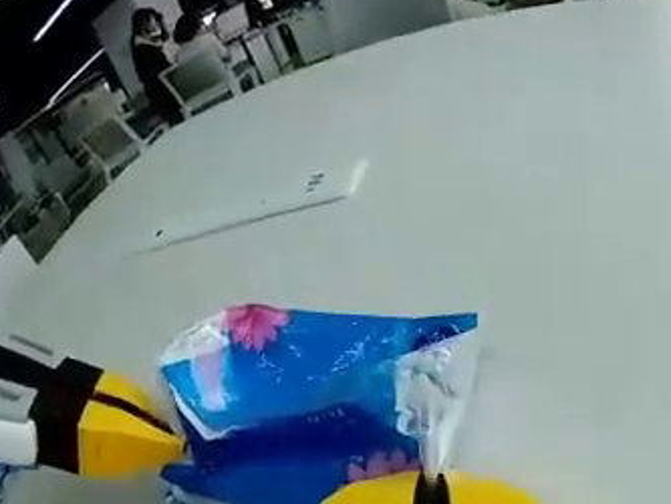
camera to the surface at <260, 293> longer than camera to the surface at <212, 281>? True or false?
=> False
From where this photo was taken, how far away is the surface at <458, 297>?
=> 185 mm
What's the camera's distance to the surface at <335, 248>?
=> 259 mm
Is it the surface at <246, 192> or the surface at <345, 474> that's farther from the camera?
=> The surface at <246, 192>
i need the depth for the surface at <607, 45>
=> 367 mm
